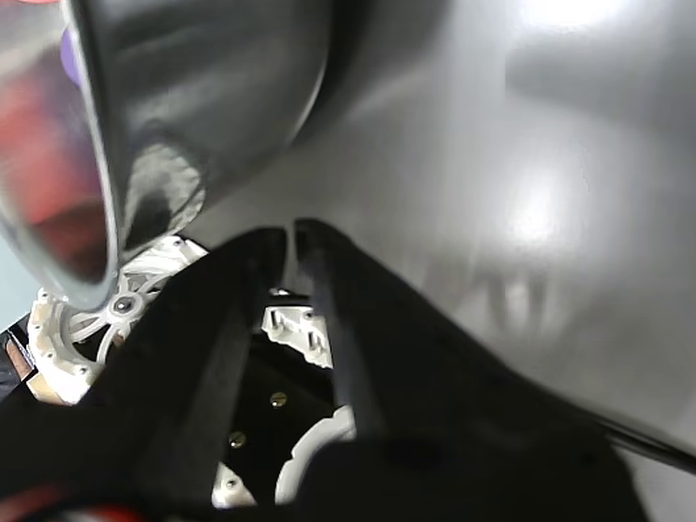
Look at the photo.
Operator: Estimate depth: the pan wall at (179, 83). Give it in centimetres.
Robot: 12.4 cm
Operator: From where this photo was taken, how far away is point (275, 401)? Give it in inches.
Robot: 11.0 in
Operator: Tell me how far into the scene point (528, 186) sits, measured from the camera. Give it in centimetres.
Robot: 17.3 cm
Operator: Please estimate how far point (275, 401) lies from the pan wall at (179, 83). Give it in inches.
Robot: 7.5 in
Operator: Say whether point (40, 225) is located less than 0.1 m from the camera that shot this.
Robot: no
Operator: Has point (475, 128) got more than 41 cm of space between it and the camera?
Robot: no
